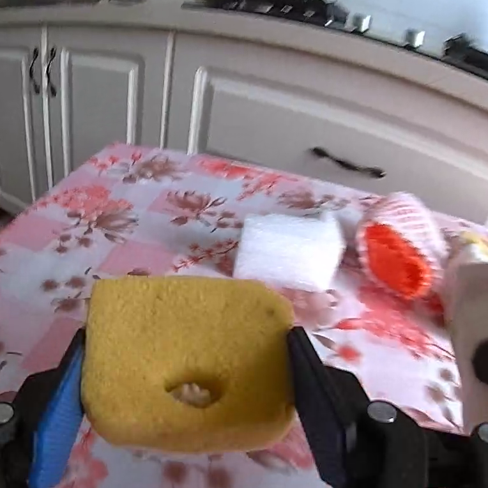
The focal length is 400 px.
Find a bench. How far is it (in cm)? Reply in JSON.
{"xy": [128, 215], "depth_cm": 39.8}
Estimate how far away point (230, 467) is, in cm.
19.2
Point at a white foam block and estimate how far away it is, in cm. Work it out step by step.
Position in the image: (288, 250)
Endpoints: (238, 243), (343, 254)
Size in the image = √((343 − 238)² + (254 − 243)²) = 106 px
Physical size ≈ 8.6 cm
Distance from the camera = focal length × physical size / size in the image = 400 × 8.6 / 106 = 32.5 cm
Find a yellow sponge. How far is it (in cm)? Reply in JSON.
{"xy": [186, 363], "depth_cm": 10.4}
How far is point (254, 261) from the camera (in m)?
0.313
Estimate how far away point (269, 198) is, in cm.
45.6
